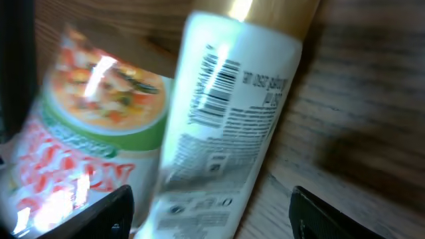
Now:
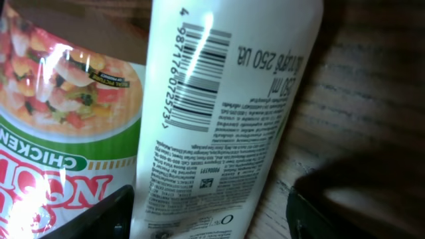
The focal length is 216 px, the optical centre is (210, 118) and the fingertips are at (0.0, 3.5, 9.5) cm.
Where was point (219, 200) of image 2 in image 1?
[222, 183]
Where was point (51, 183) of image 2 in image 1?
[87, 167]
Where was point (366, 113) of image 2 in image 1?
[334, 122]
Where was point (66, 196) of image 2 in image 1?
[97, 179]
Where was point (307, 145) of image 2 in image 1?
[292, 145]
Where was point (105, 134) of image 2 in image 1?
[134, 130]
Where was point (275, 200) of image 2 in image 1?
[267, 192]
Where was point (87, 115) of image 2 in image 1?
[124, 114]
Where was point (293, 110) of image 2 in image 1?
[281, 117]
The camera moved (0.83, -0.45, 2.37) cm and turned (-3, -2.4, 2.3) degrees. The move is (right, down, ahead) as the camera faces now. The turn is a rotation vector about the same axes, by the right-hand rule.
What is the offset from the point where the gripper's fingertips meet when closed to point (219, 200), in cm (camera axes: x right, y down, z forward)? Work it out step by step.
Same point in image 1: (222, 183)
Lens distortion: small
Without the rotation = (222, 183) rotated by (3, 2.4, -2.3) degrees = (233, 170)
Parallax in y = 170 − 200 = -30 px
Pixels from centre = 170 − 118 = 52 px
Depth = (focal length × move down − pixels from centre × move ahead) / parallax = (216 × (-0.45) − 52 × 2.37) / (-30) = (-97.2 − 123.24) / (-30) = -220.44 / (-30) = 7.3 cm
Right of the camera = (x − centre x) × depth / focal length = (219 − 210) × 7.3 / 216 = 0.3 cm
Down from the camera = (y − centre y) × depth / focal length = (200 − 118) × 7.3 / 216 = 2.8 cm
Offset = (right, down, depth) − fingertips = (0.3, 2.8, 7.3) − (0.0, 3.5, 9.5) = (0.3, -0.7, -2.2) cm
Between the fingers? maybe
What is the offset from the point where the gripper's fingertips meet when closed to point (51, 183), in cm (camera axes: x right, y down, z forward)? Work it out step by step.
Same point in image 1: (87, 167)
Lens distortion: small
Without the rotation = (87, 167) rotated by (3, 2.4, -2.3) degrees = (102, 159)
Parallax in x = 102 − 51 = 51 px
Pixels from centre = 102 − 210 = -108 px
Depth = (focal length × move right − pixels from centre × move ahead) / parallax = (216 × 0.83 − (-108) × 2.37) / 51 = (179.28 − (-255.96)) / 51 = 435.24 / 51 = 8.5 cm
Right of the camera = (x − centre x) × depth / focal length = (51 − 210) × 8.5 / 216 = -6.3 cm
Down from the camera = (y − centre y) × depth / focal length = (183 − 118) × 8.5 / 216 = 2.6 cm
Offset = (right, down, depth) − fingertips = (-6.3, 2.6, 8.5) − (0.0, 3.5, 9.5) = (-6.3, -0.9, -1.0) cm
Between the fingers? no
